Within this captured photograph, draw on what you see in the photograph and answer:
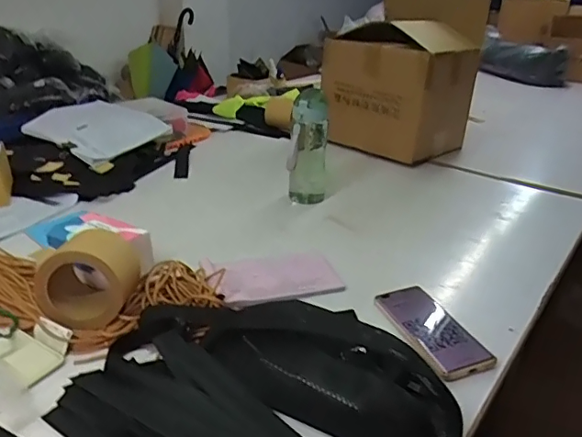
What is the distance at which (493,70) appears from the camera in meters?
2.266

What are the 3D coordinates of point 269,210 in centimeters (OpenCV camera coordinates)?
(-3.9, -1.4, 93.2)

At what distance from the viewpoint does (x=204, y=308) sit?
629 millimetres

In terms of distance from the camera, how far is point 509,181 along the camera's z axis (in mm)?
1135

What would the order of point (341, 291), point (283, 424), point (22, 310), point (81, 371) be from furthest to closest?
point (341, 291) → point (22, 310) → point (81, 371) → point (283, 424)

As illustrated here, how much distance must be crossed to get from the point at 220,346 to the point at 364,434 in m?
0.178

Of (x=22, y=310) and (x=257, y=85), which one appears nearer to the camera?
(x=22, y=310)

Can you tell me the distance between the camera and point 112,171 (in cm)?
104.2

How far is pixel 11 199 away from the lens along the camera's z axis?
0.950m

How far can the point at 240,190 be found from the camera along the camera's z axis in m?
1.073

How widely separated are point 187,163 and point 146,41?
1616 mm

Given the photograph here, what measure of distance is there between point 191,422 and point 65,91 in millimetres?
1878

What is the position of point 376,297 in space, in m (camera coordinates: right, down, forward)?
(0.118, 0.109, 0.700)

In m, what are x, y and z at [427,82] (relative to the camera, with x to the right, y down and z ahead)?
(0.280, -0.280, 1.047)

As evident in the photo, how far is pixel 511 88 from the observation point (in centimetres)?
230.5

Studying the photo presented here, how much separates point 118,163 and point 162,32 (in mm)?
1646

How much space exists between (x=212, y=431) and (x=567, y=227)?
0.946 metres

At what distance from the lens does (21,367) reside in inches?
22.36

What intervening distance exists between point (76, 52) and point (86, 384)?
230.2cm

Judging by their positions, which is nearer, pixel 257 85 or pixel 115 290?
pixel 115 290

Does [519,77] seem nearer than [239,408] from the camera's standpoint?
No

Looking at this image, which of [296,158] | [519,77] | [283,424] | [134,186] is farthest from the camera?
[519,77]

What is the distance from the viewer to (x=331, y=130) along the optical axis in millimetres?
1380
